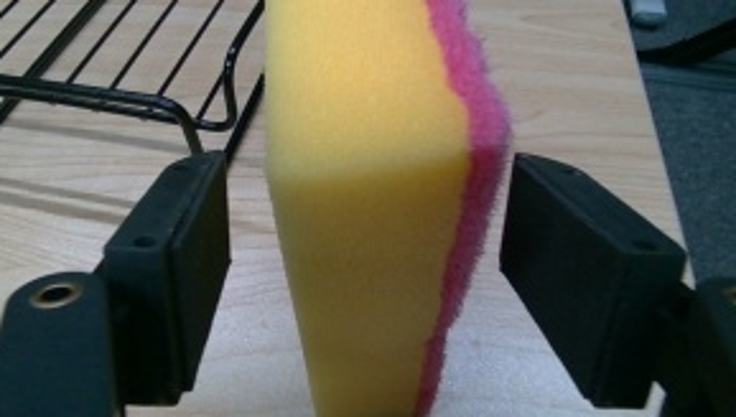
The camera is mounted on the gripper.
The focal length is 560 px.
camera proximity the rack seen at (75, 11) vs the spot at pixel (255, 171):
The spot at pixel (255, 171).
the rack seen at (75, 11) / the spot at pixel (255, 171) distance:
152 millimetres.
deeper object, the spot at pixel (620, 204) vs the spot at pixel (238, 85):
The spot at pixel (238, 85).
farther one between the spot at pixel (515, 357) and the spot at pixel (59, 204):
The spot at pixel (59, 204).
